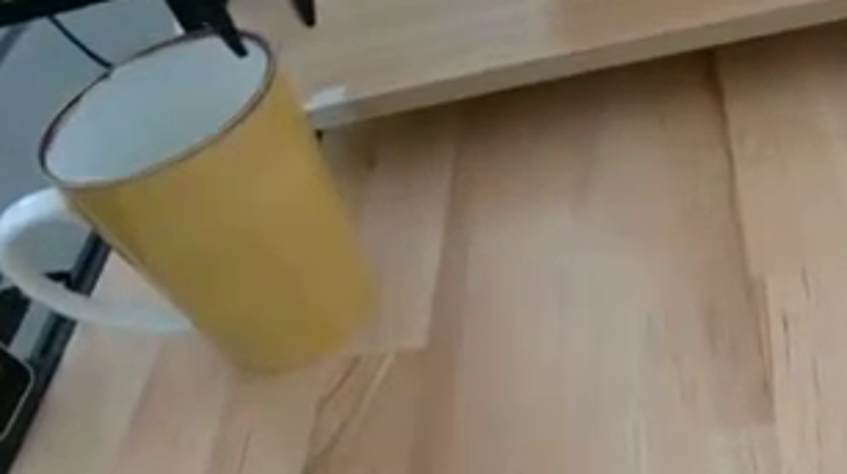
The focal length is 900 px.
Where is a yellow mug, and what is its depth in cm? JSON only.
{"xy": [180, 161], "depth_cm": 30.6}
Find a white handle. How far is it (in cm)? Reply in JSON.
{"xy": [40, 210], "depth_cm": 33.6}
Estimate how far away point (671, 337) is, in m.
0.357
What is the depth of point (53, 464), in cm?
39.6
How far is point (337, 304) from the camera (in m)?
0.388
